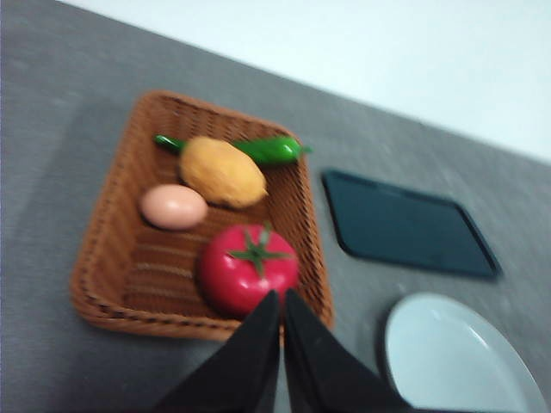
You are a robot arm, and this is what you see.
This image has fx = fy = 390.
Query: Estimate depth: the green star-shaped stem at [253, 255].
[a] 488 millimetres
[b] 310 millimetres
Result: [b] 310 millimetres
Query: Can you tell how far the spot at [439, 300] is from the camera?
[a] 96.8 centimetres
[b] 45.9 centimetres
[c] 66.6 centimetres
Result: [b] 45.9 centimetres
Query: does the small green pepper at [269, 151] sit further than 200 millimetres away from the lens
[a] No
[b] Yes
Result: [b] Yes
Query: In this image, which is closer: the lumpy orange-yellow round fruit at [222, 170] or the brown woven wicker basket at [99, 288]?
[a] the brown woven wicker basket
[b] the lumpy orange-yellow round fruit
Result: [a] the brown woven wicker basket
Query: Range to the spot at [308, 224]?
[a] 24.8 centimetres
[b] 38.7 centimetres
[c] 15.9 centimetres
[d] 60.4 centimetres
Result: [b] 38.7 centimetres
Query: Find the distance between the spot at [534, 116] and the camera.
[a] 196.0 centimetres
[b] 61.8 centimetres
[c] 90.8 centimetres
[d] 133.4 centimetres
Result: [c] 90.8 centimetres
